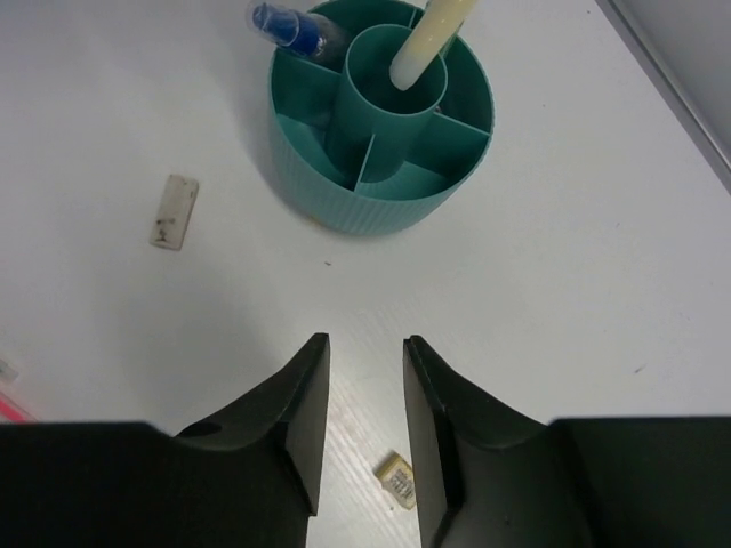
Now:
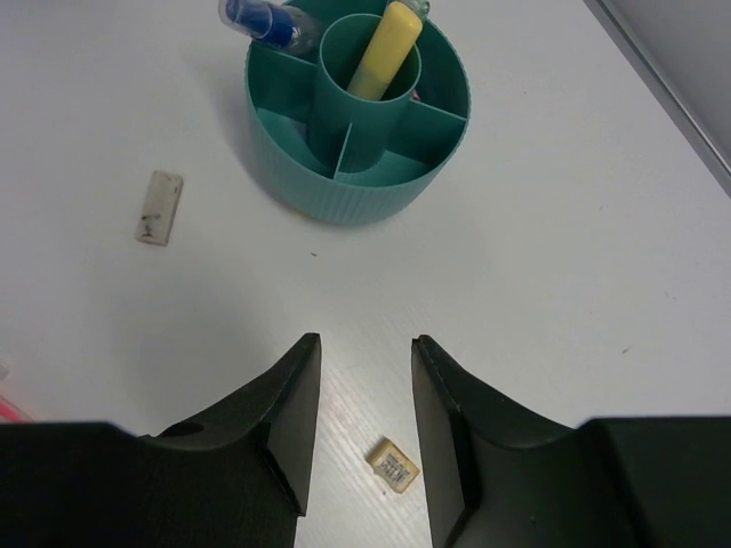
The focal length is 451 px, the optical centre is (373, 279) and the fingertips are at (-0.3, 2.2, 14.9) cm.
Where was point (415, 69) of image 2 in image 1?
[441, 82]
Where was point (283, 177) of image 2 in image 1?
[302, 186]
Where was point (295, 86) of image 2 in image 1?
[317, 94]
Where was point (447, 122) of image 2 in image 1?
[469, 136]
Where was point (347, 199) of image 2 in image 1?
[367, 211]
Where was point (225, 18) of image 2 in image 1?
[251, 25]
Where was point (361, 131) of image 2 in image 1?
[383, 143]
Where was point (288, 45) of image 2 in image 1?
[313, 53]
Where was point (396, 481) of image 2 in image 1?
[404, 497]
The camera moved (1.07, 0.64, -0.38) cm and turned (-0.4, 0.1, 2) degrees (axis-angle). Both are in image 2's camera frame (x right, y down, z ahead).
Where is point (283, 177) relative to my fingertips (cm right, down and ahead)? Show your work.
Match in image 1: (302, 186)
Lens distortion: small
With the camera's turn undone = (302, 186) rotated by (0.4, -0.1, -2) degrees = (298, 185)
Shift in x = 298 - 283 = 15 px
Pixels from centre = 298 - 373 = -75 px
Depth = (focal length * move right - pixels from centre * move ahead) / shift = (451 * 1.07 - (-75) * (-0.38)) / 15 = (482.57 - 28.5) / 15 = 454.07 / 15 = 30.3 cm
Right of the camera = (x - centre x) * depth / focal length = (283 - 373) * 30.3 / 451 = -6.0 cm
Down from the camera = (y - centre y) * depth / focal length = (177 - 279) * 30.3 / 451 = -6.9 cm
From the fingertips = (right, down, depth) - fingertips = (-6.0, -6.9, 30.3) - (-0.3, 2.2, 14.9) = (-5.7, -9.1, 15.4) cm
Between the fingers? no
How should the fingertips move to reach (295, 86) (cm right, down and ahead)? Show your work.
Match in image 1: (317, 94)
Lens distortion: small
With the camera's turn undone = (317, 94) rotated by (0.4, -0.1, -2) degrees = (310, 92)
Shift in x = 310 - 295 = 15 px
Pixels from centre = 310 - 373 = -63 px
Depth = (focal length * move right - pixels from centre * move ahead) / shift = (451 * 1.07 - (-63) * (-0.38)) / 15 = (482.57 - 23.94) / 15 = 458.63 / 15 = 30.6 cm
Right of the camera ≈ -5.4 cm
Down from the camera ≈ -13.2 cm
From the fingertips = (right, down, depth) - fingertips = (-5.4, -13.2, 30.6) - (-0.3, 2.2, 14.9) = (-5.1, -15.4, 15.7) cm
Between the fingers? no
